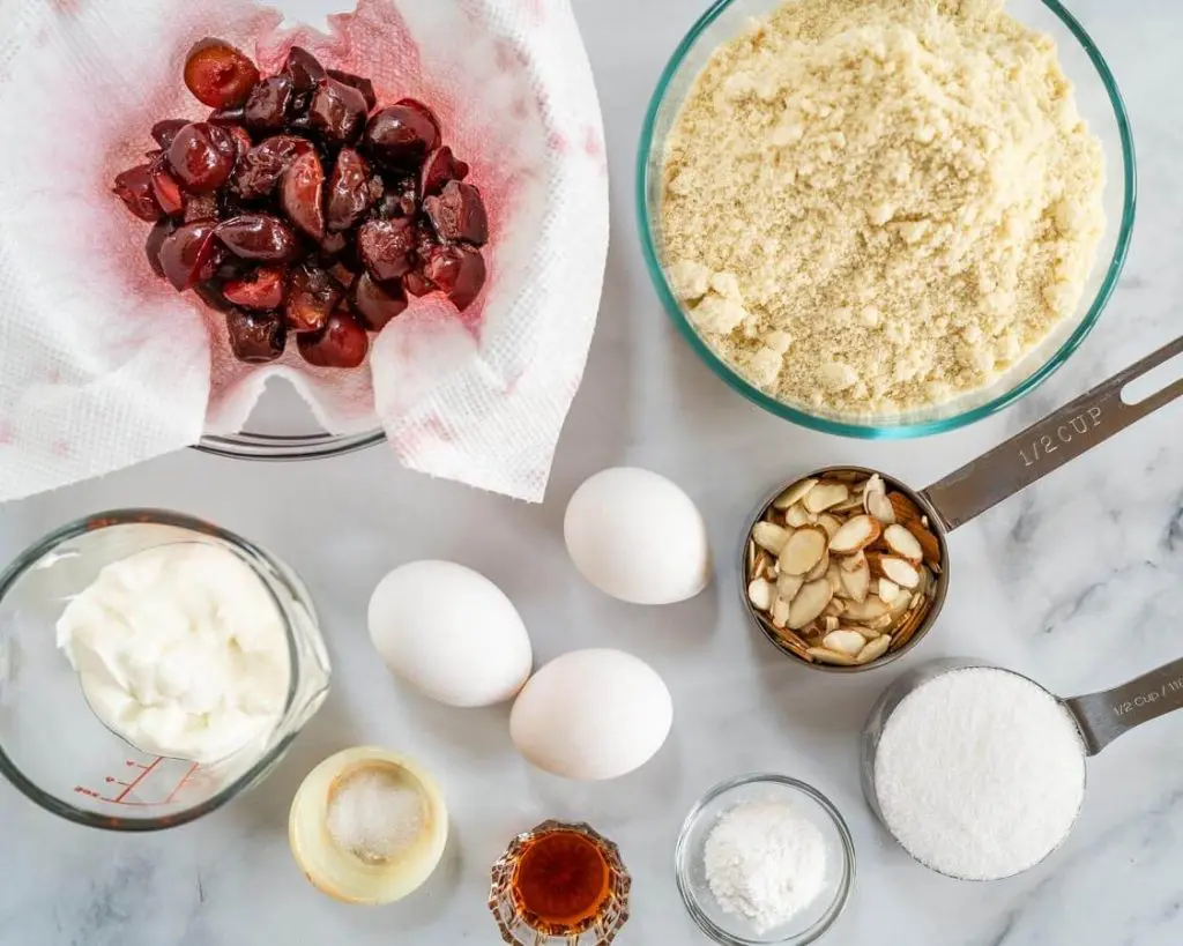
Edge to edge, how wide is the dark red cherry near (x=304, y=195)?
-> 1.3 cm
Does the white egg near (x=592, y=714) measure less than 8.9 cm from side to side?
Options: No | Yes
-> Yes
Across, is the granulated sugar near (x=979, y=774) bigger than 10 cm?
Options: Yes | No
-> No
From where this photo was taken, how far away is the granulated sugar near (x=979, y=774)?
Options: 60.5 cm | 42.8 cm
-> 60.5 cm
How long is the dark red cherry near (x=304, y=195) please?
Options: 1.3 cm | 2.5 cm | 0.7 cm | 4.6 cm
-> 2.5 cm
